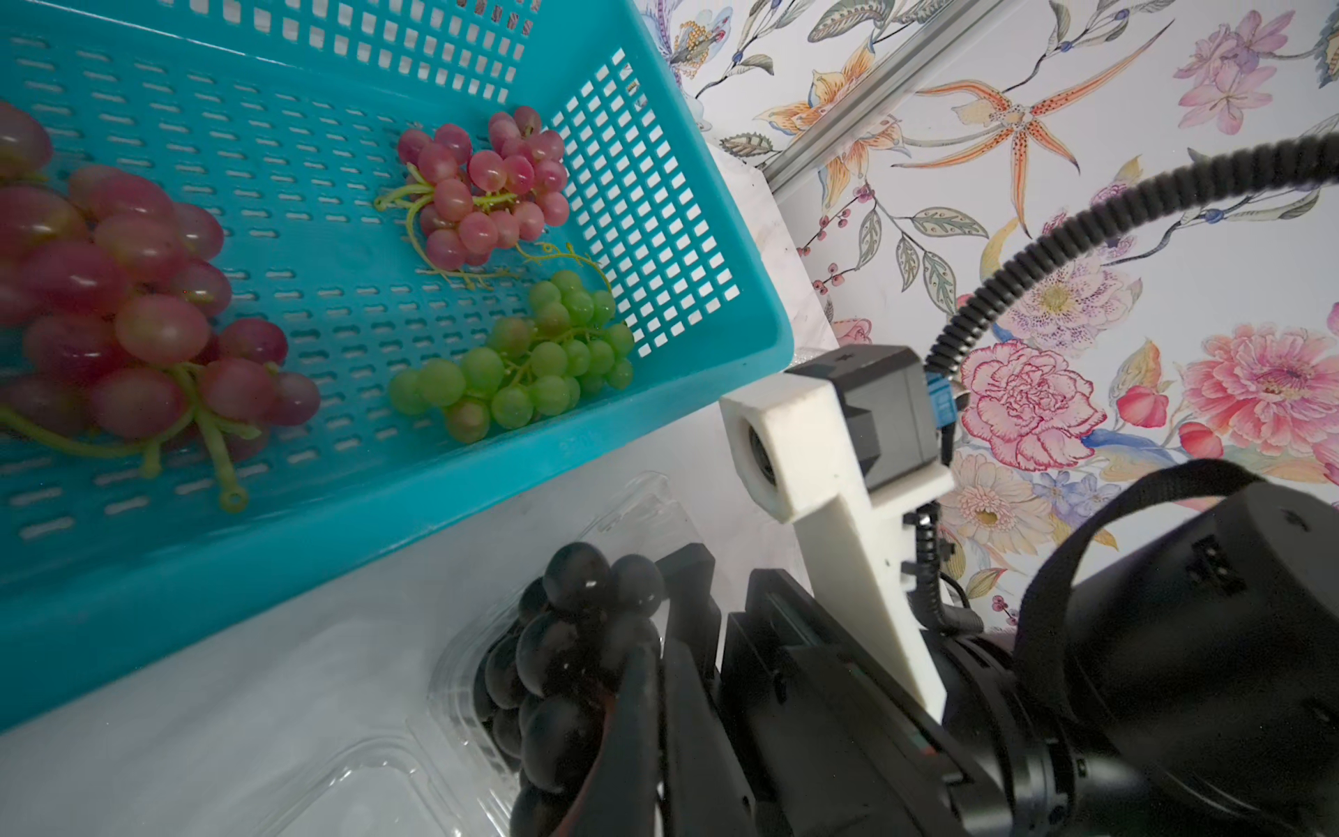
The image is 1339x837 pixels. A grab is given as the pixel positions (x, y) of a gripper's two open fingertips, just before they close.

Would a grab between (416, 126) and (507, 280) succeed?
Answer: Yes

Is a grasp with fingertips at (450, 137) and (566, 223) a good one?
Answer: No

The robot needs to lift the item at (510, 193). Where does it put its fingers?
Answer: [[409, 123], [517, 274]]

